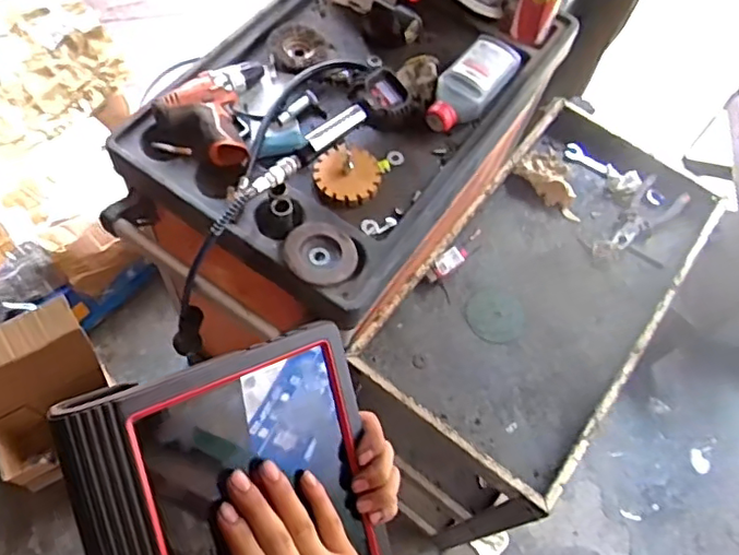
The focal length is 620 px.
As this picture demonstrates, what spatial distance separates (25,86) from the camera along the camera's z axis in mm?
1499

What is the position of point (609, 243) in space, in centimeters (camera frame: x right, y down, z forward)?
(37.7, -5.4, 98.7)

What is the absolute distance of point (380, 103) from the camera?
2.799 feet

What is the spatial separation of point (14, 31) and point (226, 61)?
93.0 cm

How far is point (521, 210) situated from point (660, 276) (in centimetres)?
23.5

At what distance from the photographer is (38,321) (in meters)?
1.220

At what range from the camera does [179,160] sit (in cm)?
84.2

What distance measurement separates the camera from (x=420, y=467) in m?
1.103

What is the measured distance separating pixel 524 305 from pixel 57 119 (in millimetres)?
1263

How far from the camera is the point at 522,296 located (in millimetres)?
968

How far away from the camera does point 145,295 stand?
154.2 centimetres

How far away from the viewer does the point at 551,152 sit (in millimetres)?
1072

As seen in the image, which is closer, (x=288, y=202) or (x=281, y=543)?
(x=281, y=543)

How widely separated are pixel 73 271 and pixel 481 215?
915mm

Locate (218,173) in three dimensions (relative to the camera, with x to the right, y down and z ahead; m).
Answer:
(-0.205, -0.142, 0.831)

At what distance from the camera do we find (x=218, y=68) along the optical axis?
0.878 metres

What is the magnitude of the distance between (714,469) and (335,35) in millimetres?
1115

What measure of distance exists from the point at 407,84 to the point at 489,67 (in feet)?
0.400

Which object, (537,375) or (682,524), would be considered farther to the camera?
(682,524)

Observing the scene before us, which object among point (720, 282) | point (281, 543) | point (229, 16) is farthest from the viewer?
point (229, 16)

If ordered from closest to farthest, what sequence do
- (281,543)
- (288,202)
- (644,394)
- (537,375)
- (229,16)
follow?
(281,543), (288,202), (537,375), (644,394), (229,16)

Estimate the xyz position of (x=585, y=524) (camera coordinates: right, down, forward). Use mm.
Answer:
(441, 505, 1281)
